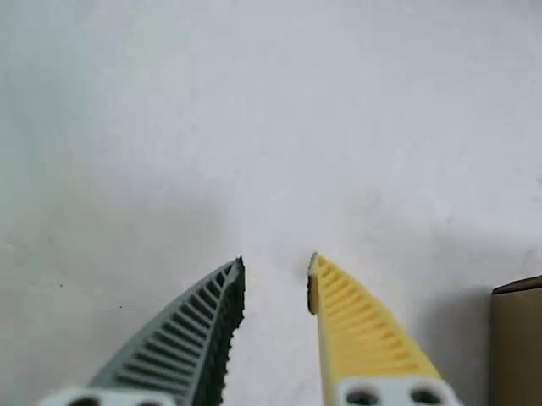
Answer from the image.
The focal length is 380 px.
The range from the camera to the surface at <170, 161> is 19.9 cm.
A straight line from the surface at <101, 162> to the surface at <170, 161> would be 3.4 cm long.
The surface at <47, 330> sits 17.2 cm from the camera.
